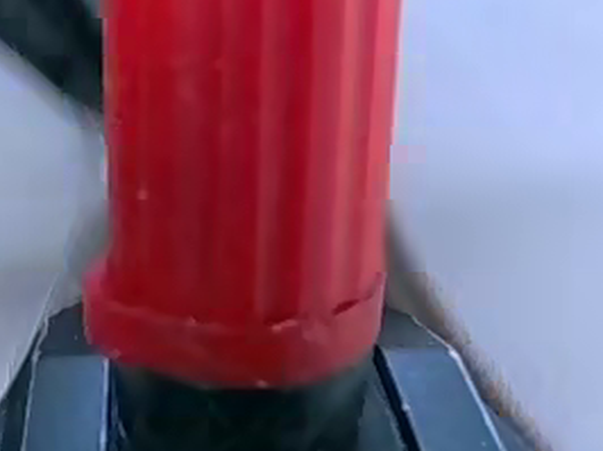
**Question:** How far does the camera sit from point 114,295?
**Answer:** 61mm

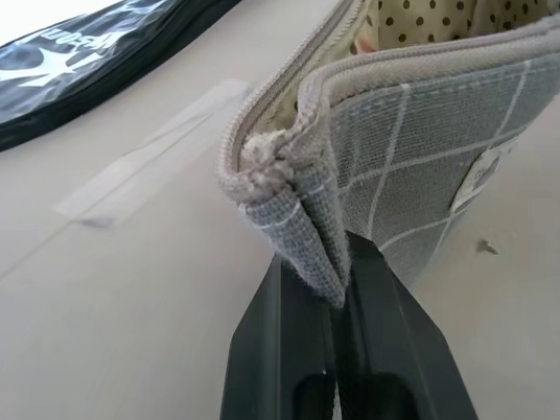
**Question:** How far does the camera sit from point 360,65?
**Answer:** 75mm

